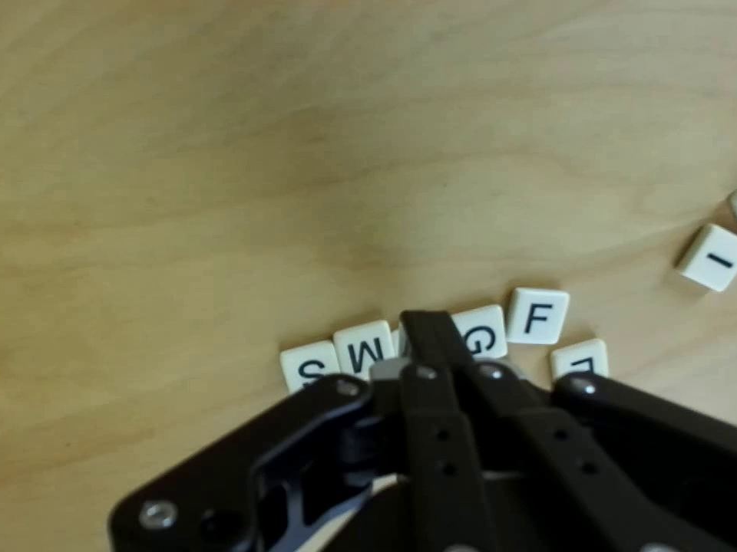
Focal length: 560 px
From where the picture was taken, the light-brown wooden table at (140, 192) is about 15.8 centimeters away.
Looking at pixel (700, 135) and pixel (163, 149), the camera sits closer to pixel (163, 149).
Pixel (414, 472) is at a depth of 8.8 centimeters.
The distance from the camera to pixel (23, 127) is 14.7 centimeters.
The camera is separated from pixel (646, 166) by 18.4 centimeters.
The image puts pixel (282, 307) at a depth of 17.8 centimeters.
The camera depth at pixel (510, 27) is 16.1 centimeters.
